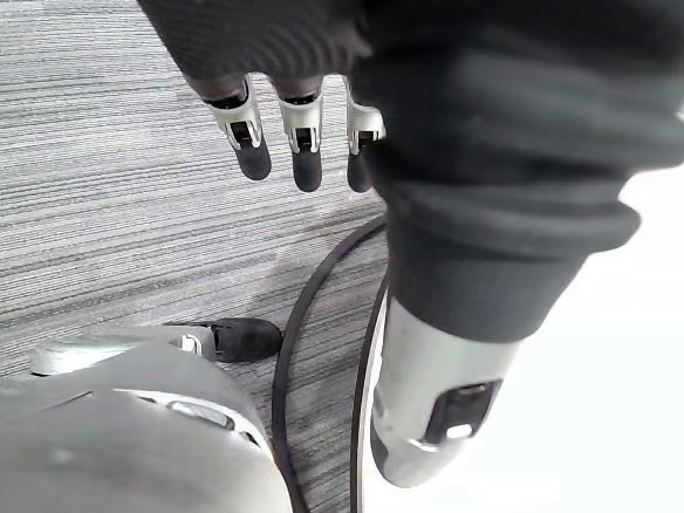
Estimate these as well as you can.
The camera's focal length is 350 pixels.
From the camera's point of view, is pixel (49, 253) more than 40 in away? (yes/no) no
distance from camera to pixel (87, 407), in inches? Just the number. 6.1
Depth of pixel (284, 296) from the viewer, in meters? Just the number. 0.633
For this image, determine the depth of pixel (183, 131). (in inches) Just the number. 25.4
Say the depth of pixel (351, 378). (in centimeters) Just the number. 63.8
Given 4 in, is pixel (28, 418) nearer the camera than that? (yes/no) no
